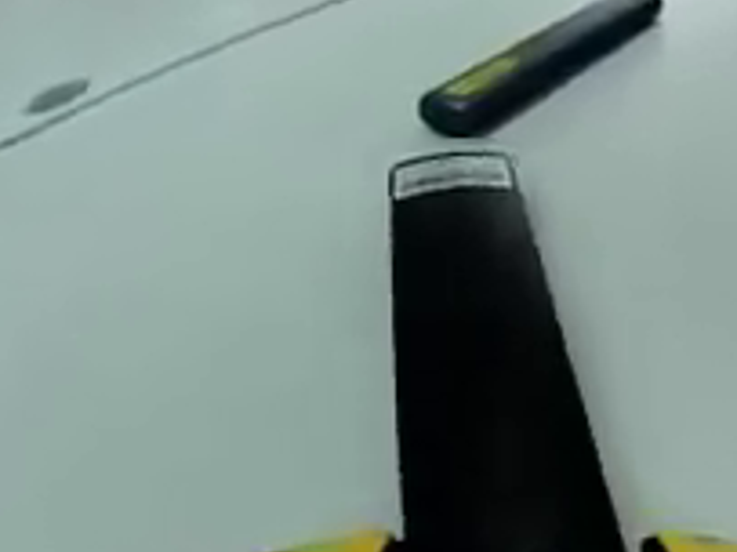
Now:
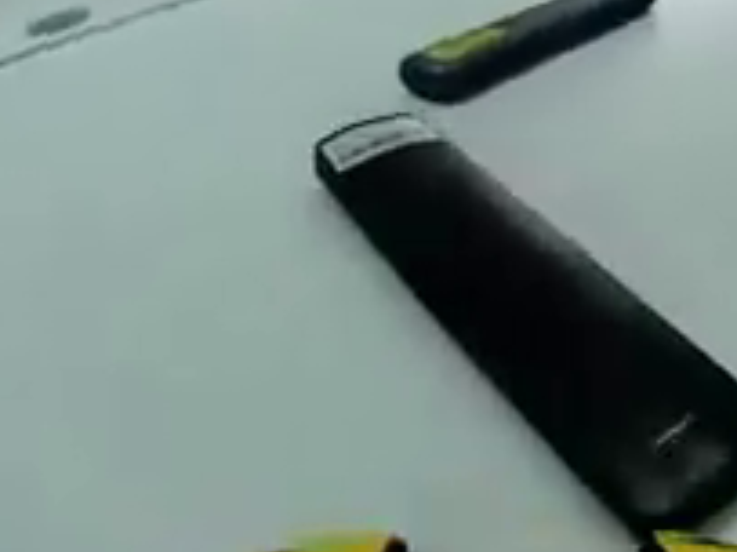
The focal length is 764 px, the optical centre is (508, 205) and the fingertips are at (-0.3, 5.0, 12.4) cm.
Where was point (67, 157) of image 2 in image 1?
[78, 234]
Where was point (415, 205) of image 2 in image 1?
[429, 240]
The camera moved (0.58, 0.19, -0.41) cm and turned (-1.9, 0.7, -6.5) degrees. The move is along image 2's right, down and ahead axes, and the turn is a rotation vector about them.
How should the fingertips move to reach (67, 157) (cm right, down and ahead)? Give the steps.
Match in image 1: (78, 234)
Lens distortion: too large to triangulate
Depth ≈ 23.7 cm
Right of the camera ≈ -15.6 cm
Down from the camera ≈ -1.7 cm
From the fingertips = (right, down, depth) - fingertips = (-15.6, -1.7, 23.7) - (-0.3, 5.0, 12.4) = (-15.3, -6.7, 11.3) cm
Is that point where the fingertips would close? no
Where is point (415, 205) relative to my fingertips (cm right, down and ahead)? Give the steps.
Match in image 1: (429, 240)
Lens distortion: small
Without the rotation = (429, 240) rotated by (1.9, -0.7, 6.5) degrees = (418, 205)
Shift in x = 418 - 415 = 3 px, too small to triangulate
Depth ≈ 18.9 cm
Right of the camera = (x - centre x) · depth / focal length = (415 - 508) · 18.9 / 764 = -2.3 cm
Down from the camera = (y - centre y) · depth / focal length = (205 - 205) · 18.9 / 764 = 0.0 cm
From the fingertips = (right, down, depth) - fingertips = (-2.3, 0.0, 18.9) - (-0.3, 5.0, 12.4) = (-2.0, -5.0, 6.5) cm
Is that point where the fingertips would close? no
